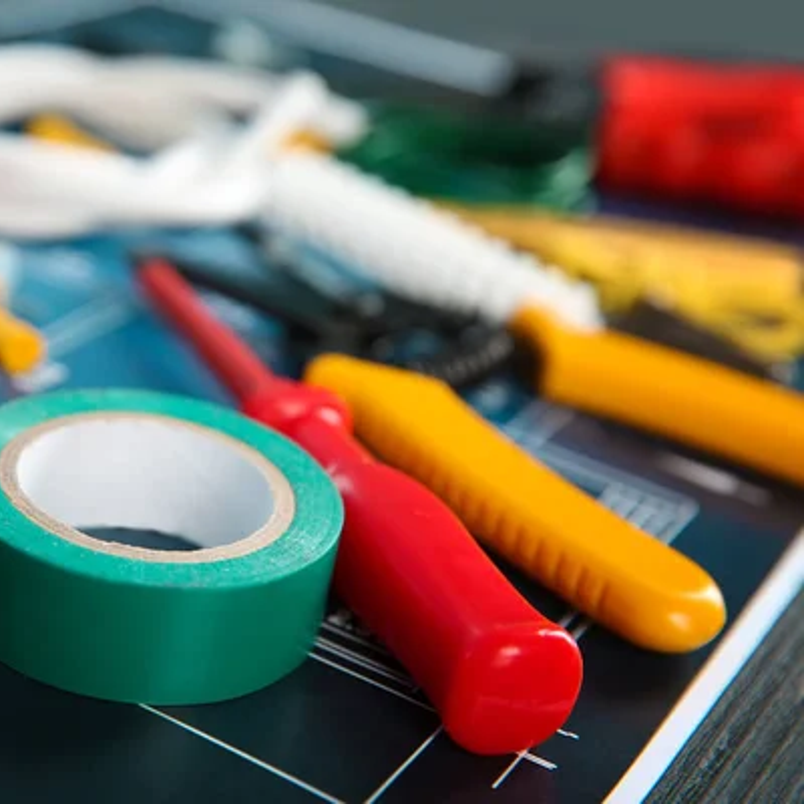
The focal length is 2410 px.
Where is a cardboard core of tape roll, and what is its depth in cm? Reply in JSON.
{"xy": [147, 485], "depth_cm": 36.8}
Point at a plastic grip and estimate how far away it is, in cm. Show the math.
Location: (527, 509)
Edge pixels: (318, 360), (708, 638)
Size in pixels = sqrt((708 - 318)**2 + (638 - 360)**2) = 479 px
Actual size ~ 7.3 cm
Distance = focal length * actual size / size in pixels = 2410 * 7.3 / 479 = 36.7 cm
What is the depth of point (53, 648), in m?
0.33
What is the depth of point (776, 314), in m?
0.48
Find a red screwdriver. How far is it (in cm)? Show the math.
Location: (405, 555)
Edge pixels: (155, 258), (549, 736)
Size in pixels = sqrt((549 - 155)**2 + (736 - 258)**2) = 619 px
Actual size ~ 8.7 cm
Distance = focal length * actual size / size in pixels = 2410 * 8.7 / 619 = 33.9 cm
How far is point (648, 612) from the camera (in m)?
0.36
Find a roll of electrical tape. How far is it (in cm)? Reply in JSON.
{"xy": [121, 583], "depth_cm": 32.3}
